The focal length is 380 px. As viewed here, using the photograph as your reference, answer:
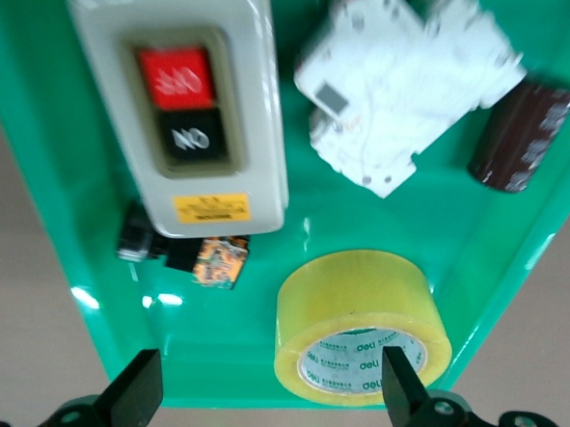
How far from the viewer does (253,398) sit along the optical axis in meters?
0.30

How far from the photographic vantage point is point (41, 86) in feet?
0.49

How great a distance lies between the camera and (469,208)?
8.51 inches

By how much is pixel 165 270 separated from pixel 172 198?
0.11m

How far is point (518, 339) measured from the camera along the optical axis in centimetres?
30.6

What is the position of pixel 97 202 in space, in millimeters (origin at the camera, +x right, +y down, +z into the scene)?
(-97, -6, 195)

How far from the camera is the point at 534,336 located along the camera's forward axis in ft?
1.00

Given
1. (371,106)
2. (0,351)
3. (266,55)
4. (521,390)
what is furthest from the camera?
(521,390)

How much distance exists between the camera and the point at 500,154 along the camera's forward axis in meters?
0.17

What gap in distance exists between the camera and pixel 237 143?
13.6cm

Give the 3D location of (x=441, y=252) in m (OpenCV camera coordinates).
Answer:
(0.101, 0.025, 0.239)

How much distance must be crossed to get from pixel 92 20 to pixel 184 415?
0.38m

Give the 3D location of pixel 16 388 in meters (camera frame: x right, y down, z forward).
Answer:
(-0.241, 0.158, 0.342)

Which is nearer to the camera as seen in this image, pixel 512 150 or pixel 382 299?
pixel 512 150

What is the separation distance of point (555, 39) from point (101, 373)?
0.39 meters

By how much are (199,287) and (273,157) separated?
0.15m

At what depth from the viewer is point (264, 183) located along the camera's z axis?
14.8 centimetres

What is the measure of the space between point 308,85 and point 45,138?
112 mm

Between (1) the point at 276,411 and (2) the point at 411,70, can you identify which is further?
(1) the point at 276,411

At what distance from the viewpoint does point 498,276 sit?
0.22m

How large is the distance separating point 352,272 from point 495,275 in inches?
3.43

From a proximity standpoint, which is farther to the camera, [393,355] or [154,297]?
[154,297]

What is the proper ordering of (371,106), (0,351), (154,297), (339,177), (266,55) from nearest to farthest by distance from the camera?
(266,55) < (371,106) < (339,177) < (154,297) < (0,351)
